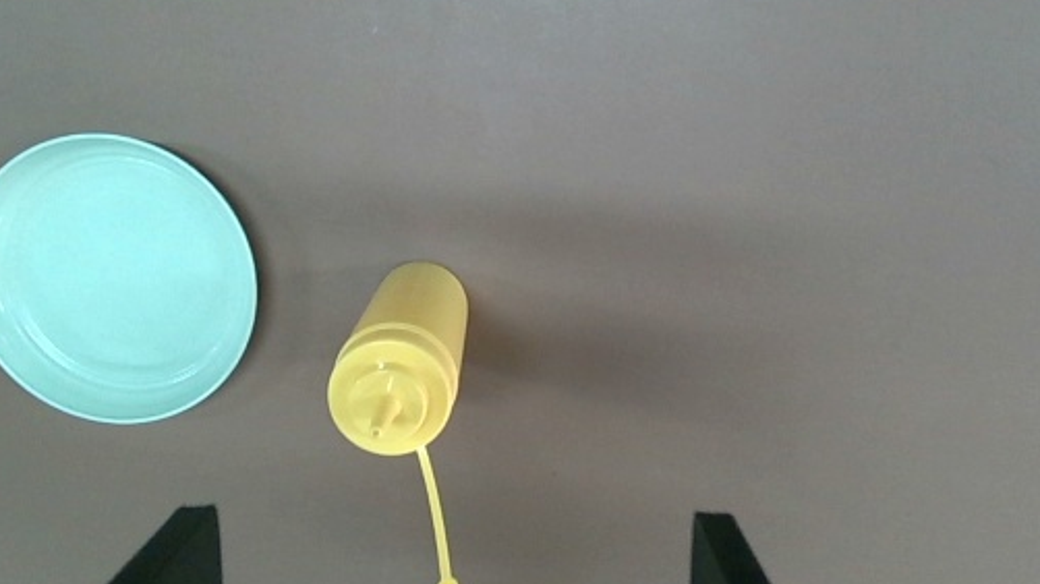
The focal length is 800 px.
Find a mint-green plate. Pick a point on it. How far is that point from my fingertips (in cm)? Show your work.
Where the fingertips would meet: at (463, 529), depth: about 16.4 cm
Mint-green plate: at (104, 255), depth: about 54.7 cm
Forward = object depth - fingertip depth = 54.7 - 16.4 = 38.3 cm
Right of the fingertips: about -27.2 cm
Down from the fingertips: about -4.7 cm
Straight-line distance = sqrt(forward^2 + right^2 + down^2) = sqrt(38.3^2 + (-27.2)^2 + (-4.7)^2) = 47.2 cm
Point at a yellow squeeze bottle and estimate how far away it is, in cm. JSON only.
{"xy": [394, 380], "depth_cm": 38.7}
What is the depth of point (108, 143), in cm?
52.0
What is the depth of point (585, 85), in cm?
52.2
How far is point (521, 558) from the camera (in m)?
0.589
